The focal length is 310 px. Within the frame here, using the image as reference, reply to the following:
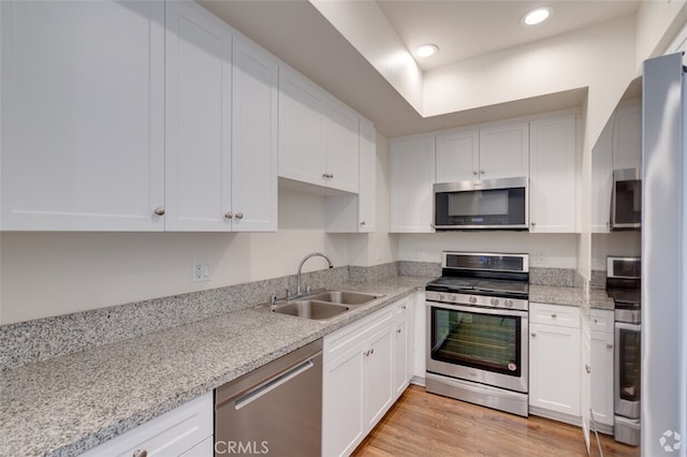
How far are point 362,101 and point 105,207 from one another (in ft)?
6.10

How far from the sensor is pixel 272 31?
1.54 meters

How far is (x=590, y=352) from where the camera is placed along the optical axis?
144cm

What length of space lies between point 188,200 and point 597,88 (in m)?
2.62

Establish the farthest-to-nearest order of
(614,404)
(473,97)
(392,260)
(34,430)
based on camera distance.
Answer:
(392,260) > (473,97) > (614,404) > (34,430)

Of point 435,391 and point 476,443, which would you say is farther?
point 435,391

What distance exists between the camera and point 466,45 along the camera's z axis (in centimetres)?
235

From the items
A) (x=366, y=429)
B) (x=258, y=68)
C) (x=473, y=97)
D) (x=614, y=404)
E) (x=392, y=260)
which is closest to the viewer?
(x=614, y=404)

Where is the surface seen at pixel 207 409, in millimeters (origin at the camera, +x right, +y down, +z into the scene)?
(-437, 582, 998)

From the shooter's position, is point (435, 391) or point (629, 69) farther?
point (435, 391)

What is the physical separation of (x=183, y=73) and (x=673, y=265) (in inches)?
63.0

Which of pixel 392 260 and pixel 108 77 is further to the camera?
pixel 392 260

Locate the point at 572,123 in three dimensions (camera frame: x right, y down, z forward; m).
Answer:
(1.85, -0.85, 2.50)

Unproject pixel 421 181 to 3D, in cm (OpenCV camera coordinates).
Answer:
(79, -47, 315)

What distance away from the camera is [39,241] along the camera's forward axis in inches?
43.7

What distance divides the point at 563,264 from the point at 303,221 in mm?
2316

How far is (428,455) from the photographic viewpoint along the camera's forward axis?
6.37 feet

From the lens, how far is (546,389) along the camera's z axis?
2.29 metres

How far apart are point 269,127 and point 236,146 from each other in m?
0.27

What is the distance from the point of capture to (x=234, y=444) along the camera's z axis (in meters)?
1.08

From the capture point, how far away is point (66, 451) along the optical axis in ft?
2.22

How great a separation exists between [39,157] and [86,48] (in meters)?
0.38

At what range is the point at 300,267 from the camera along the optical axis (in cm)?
225
